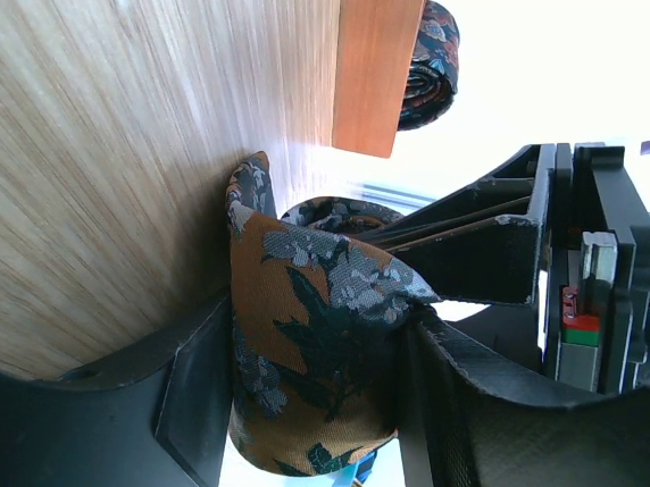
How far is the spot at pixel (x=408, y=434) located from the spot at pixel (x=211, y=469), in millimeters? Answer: 50 mm
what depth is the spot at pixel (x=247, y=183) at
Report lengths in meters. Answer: 0.14 m
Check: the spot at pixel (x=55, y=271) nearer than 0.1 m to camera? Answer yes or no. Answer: yes
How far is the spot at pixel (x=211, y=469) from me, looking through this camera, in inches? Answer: 4 in
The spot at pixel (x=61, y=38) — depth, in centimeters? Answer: 7 cm
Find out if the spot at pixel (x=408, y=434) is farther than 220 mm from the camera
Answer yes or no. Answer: no
